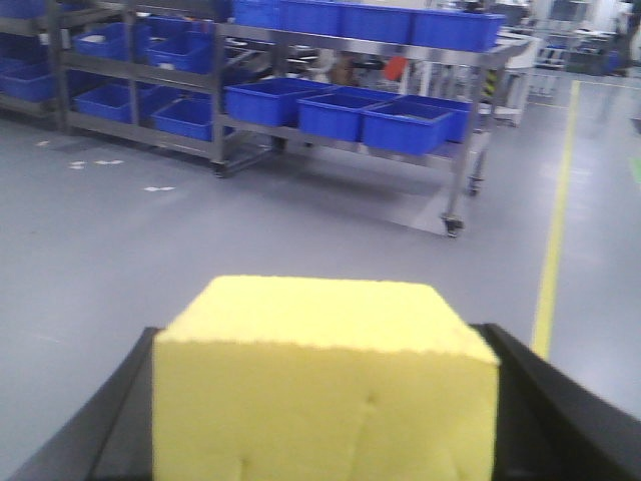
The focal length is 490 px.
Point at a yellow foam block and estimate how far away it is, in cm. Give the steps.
Location: (290, 380)
Endpoints: (153, 378), (497, 378)
Size in the image = 497 − 153 = 344 px
True size ≈ 5.4 cm
Depth = focal length × true size ÷ size in the image = 490 × 5.4 ÷ 344 = 7.7 cm
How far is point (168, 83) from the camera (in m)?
2.895
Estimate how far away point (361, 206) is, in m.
2.702
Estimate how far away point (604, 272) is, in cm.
221.9
